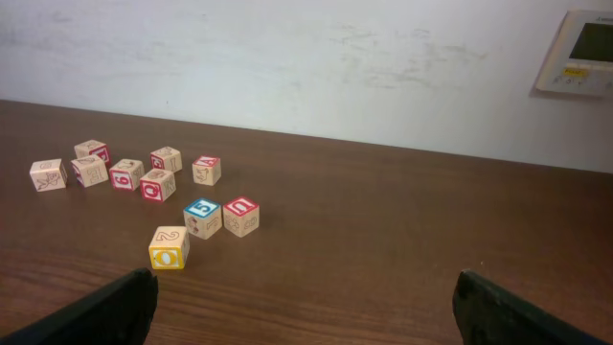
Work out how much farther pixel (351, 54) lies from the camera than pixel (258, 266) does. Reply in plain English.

The offset in depth of pixel (351, 54) relative to pixel (258, 266) is 230 millimeters.

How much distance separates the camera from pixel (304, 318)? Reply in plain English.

The depth at pixel (304, 318) is 275 millimeters.

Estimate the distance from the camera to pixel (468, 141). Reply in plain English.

The z-distance from the camera to pixel (468, 141) is 604 millimeters.

